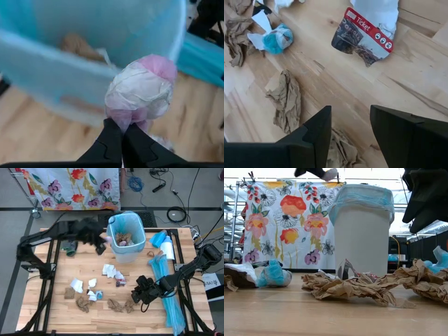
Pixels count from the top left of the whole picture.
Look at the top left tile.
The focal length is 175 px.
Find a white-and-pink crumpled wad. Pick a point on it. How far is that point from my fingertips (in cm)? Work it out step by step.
Where the fingertips would meet: at (122, 128), depth ≈ 11.0 cm
White-and-pink crumpled wad: at (139, 91), depth ≈ 9.6 cm
Forward = object depth − fingertip depth = 9.6 − 11.0 = -1.4 cm
Right of the fingertips ≈ 0.8 cm
Down from the fingertips ≈ -2.3 cm
Distance = √(forward² + right² + down²) = √((-1.4)² + 0.8² + (-2.3)²) = 2.8 cm
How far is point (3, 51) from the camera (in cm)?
15.5
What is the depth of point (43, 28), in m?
0.286
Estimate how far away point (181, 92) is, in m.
0.492
